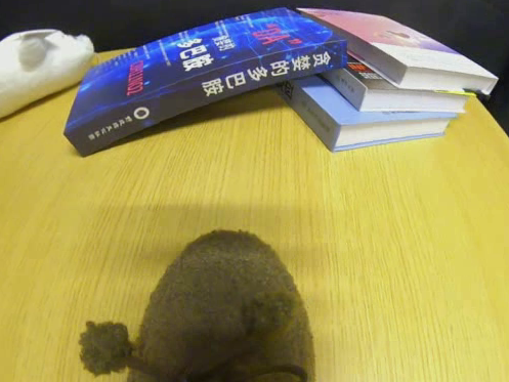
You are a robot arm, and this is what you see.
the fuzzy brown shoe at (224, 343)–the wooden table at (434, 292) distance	167 millimeters
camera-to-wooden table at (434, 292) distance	203 millimeters
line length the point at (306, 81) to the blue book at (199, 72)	117 millimeters
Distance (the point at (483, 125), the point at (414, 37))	172 millimeters
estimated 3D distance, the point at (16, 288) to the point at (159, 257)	124 millimeters
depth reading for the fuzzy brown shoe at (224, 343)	115 millimeters
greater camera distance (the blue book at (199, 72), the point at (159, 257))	The blue book at (199, 72)
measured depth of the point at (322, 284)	208 millimeters
